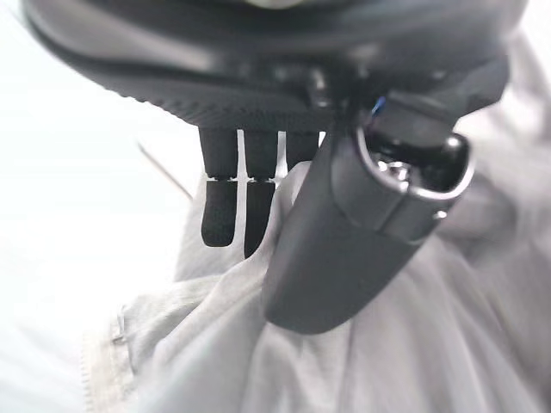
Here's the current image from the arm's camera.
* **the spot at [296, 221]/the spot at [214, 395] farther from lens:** the spot at [214, 395]
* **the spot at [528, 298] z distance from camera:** 10.8 cm
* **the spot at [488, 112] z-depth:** 14.2 cm
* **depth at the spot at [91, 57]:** 5.1 cm
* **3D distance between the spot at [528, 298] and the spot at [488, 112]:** 9.8 cm
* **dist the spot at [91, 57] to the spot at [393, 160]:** 6.7 cm
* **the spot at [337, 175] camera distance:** 5.7 cm
